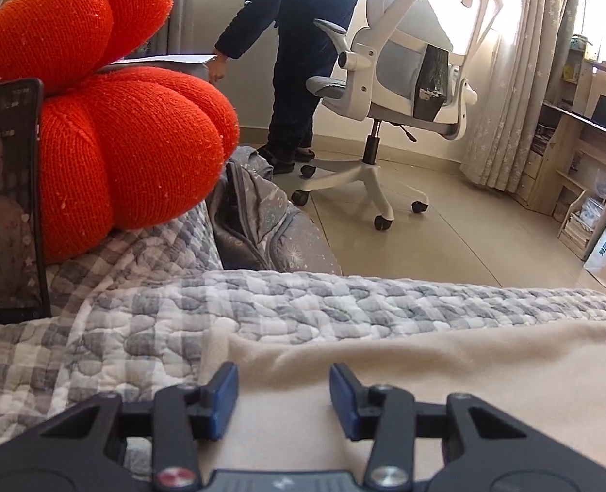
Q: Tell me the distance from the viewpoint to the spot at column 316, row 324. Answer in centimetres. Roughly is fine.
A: Maybe 22 centimetres.
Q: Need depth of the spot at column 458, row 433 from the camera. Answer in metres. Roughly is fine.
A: The depth is 0.07 metres.
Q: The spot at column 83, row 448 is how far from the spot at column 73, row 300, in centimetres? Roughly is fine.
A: It's about 20 centimetres.
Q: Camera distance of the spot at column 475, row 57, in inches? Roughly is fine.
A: I'd estimate 73 inches.
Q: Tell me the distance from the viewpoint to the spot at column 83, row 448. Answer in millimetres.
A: 56 millimetres.
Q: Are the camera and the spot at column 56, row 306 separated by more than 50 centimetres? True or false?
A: false
